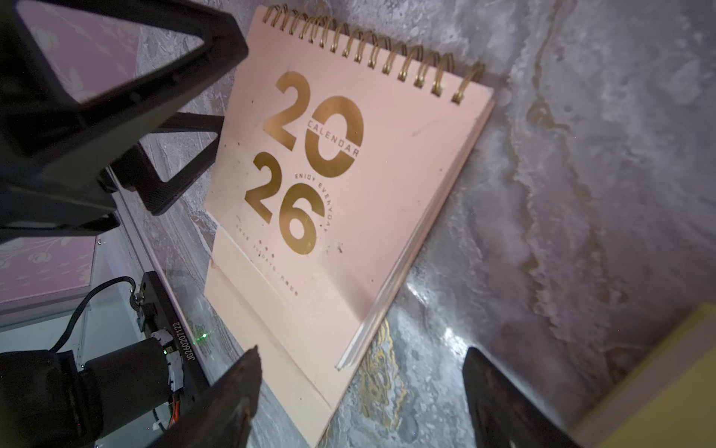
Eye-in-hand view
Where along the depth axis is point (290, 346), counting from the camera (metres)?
0.165 m
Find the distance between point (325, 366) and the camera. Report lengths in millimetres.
150 mm
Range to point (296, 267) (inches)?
5.6 in
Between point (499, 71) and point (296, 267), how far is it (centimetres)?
12.7 cm
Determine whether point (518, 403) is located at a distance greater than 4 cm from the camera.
yes
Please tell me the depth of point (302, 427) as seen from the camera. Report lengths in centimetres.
17.0 cm
